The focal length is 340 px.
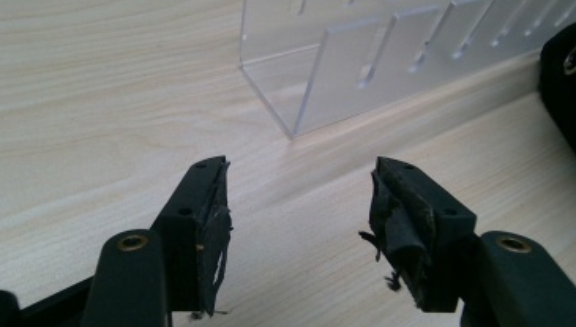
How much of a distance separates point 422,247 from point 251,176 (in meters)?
0.108

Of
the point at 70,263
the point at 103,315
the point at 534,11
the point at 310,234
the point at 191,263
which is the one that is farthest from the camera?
the point at 534,11

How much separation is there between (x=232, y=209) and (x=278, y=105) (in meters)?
0.074

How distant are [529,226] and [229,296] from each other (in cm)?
16.4

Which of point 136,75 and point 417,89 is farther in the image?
point 417,89

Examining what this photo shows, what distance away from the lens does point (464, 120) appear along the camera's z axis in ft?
0.755

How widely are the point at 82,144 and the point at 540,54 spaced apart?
0.334m

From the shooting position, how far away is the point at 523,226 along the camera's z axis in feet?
0.619

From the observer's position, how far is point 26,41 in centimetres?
19.7

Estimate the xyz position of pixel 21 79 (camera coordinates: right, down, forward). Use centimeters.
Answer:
(-14.6, -4.6, 18.0)

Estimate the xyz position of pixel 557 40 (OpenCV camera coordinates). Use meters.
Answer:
(0.201, -0.092, 0.264)

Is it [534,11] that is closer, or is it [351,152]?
[351,152]

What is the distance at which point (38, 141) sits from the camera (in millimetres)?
161

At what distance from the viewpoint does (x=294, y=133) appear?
189mm

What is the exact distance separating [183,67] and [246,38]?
4.3 cm

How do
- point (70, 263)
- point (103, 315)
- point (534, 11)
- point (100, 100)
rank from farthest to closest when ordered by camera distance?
point (534, 11) → point (100, 100) → point (70, 263) → point (103, 315)

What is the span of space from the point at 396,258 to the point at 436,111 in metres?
0.171

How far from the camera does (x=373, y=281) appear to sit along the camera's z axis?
0.154 metres

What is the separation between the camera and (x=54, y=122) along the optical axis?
0.555ft

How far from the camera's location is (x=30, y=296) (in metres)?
0.123

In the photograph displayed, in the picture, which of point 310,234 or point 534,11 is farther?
point 534,11

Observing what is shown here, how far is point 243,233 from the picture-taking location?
155mm

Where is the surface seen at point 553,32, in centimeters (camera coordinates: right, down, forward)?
(20.5, -10.1, 27.4)
